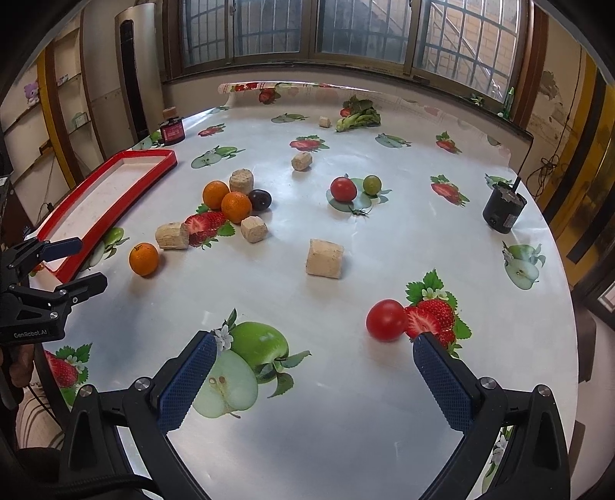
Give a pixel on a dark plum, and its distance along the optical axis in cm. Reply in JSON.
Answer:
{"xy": [260, 199], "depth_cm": 25.7}

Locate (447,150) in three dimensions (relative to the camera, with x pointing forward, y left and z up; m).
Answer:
(0.465, -0.331, 0.283)

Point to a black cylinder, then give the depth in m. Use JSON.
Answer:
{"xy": [504, 208], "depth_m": 0.257}

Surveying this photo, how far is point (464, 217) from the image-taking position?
29.4 centimetres

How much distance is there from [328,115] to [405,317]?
574mm

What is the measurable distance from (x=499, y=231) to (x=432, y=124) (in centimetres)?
38.2

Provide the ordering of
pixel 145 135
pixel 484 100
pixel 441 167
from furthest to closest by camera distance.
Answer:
pixel 145 135, pixel 484 100, pixel 441 167

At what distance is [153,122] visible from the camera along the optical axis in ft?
4.571

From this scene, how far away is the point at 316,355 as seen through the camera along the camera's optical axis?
0.564 feet

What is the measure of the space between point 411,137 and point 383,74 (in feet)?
2.767

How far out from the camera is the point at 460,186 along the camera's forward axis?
1.164ft

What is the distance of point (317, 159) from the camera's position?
1.191 ft

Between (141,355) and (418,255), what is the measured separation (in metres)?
0.293

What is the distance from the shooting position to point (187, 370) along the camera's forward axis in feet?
0.249

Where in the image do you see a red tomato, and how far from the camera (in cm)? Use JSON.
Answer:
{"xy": [386, 320], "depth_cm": 16.4}

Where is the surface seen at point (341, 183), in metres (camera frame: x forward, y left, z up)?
(0.273, -0.033, 0.098)

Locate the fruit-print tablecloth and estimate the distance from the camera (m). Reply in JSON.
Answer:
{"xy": [346, 404], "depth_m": 0.148}

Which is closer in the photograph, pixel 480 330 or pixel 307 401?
pixel 307 401

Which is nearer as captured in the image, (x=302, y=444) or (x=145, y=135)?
(x=302, y=444)

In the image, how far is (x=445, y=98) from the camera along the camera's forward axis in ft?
2.854

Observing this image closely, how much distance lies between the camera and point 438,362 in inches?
3.19
